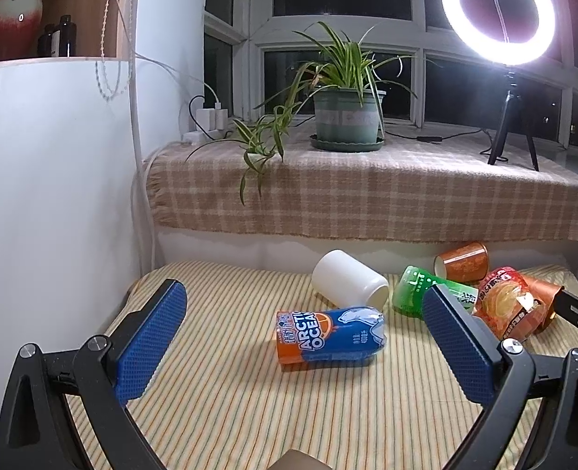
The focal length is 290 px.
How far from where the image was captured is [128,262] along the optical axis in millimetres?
464

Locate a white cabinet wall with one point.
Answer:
(23, 212)

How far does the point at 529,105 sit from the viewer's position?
2.837ft

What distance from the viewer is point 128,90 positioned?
0.397 metres

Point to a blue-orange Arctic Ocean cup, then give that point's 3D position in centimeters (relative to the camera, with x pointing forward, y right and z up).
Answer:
[331,339], at (28.7, 4.4, -11.2)

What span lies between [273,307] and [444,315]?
0.340 m

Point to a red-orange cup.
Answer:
(543, 292)

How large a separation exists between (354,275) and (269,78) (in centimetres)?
97.7

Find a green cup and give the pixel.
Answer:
(417,295)

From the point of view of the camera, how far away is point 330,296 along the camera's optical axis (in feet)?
1.245

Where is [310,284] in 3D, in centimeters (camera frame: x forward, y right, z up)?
(45.6, 3.3, -8.1)

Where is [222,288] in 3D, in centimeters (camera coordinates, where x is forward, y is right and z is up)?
(44.7, -10.8, -8.8)

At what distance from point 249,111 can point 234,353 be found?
3.160 ft

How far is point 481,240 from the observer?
42.4cm

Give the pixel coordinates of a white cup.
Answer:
[349, 283]

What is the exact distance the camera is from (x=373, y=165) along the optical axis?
407mm

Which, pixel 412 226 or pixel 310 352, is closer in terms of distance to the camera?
pixel 310 352

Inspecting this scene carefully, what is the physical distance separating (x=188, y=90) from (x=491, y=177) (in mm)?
661

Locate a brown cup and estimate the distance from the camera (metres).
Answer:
[463,265], 0.392 metres

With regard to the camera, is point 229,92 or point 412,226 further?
point 229,92

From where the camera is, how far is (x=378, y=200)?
42.5 centimetres

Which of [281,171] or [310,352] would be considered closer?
[310,352]

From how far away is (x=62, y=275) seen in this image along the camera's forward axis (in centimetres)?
30.8
